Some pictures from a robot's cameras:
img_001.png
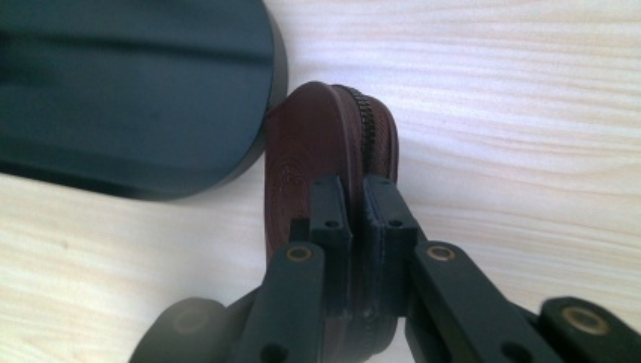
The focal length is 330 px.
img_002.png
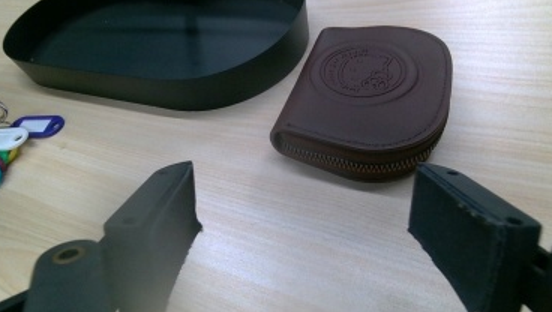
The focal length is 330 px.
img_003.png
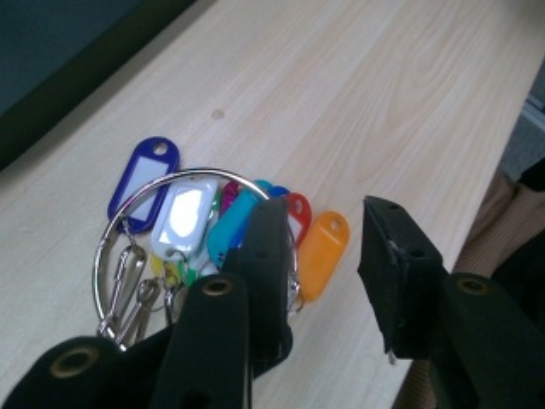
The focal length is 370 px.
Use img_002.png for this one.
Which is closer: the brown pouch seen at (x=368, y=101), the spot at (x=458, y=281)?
spot at (x=458, y=281)
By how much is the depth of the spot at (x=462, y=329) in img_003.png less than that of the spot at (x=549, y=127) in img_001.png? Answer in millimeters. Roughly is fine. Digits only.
123
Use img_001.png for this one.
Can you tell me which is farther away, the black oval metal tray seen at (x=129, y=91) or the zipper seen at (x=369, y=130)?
black oval metal tray
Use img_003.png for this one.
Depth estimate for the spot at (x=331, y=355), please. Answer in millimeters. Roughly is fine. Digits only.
172
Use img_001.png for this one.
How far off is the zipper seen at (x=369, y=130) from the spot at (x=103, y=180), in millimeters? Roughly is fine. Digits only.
194
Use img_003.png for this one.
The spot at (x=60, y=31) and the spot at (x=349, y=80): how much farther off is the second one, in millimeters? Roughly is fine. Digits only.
34
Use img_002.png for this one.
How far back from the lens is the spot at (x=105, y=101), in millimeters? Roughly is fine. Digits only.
263
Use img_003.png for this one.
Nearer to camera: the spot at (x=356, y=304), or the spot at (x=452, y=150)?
spot at (x=356, y=304)
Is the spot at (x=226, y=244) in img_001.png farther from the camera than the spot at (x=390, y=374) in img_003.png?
yes
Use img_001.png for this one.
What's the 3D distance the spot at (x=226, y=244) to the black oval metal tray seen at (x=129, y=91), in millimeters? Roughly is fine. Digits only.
119
